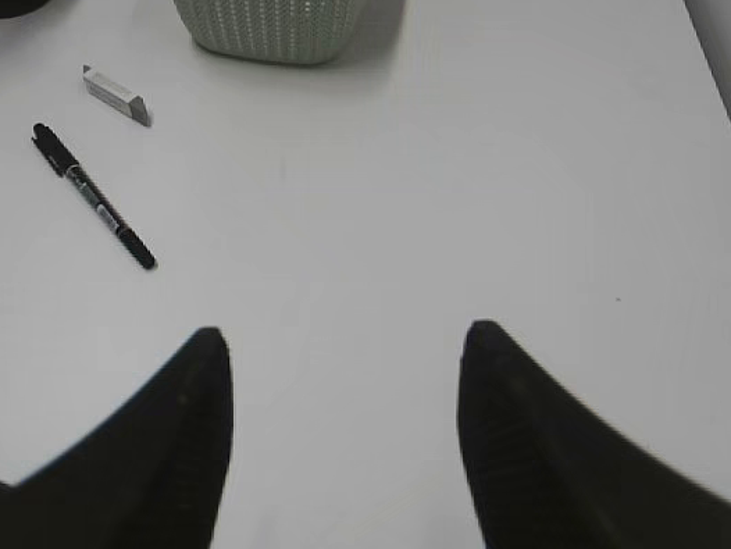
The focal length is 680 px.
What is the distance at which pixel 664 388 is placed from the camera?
375 millimetres

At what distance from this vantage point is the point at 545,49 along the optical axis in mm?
531

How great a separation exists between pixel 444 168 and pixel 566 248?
94 mm

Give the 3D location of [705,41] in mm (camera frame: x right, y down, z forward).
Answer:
(283, -195, 567)

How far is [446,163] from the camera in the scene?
0.455 m

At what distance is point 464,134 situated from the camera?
0.472 meters

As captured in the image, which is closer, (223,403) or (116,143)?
(223,403)

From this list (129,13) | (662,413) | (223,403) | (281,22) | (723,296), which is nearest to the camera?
(223,403)

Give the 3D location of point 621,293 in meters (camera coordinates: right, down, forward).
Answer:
(0.151, 0.011, 0.407)

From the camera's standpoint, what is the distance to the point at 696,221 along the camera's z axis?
1.451 ft

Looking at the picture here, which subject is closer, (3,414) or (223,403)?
(223,403)

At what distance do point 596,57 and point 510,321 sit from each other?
25.9 cm

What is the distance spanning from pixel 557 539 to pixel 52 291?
1.180 feet

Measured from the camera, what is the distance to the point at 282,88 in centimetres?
48.5

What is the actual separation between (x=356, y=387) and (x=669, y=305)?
0.629 ft

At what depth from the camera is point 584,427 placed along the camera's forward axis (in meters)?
0.086

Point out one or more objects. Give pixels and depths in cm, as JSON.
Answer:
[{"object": "bench", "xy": [467, 177], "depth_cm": 44.9}, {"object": "loose pen", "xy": [95, 195], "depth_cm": 40.9}]

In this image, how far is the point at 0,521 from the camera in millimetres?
67
